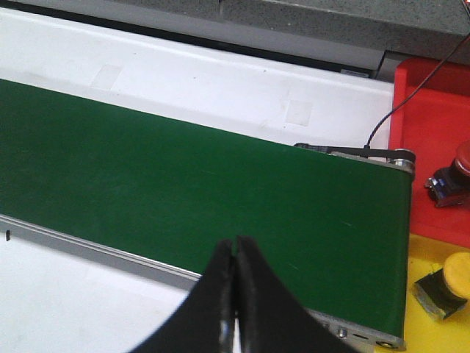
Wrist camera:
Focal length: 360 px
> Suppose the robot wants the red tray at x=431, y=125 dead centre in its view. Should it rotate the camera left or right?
right
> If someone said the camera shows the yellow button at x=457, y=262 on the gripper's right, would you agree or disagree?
agree
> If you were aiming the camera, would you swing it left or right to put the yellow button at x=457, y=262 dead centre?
right
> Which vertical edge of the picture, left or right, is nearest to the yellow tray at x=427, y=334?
right
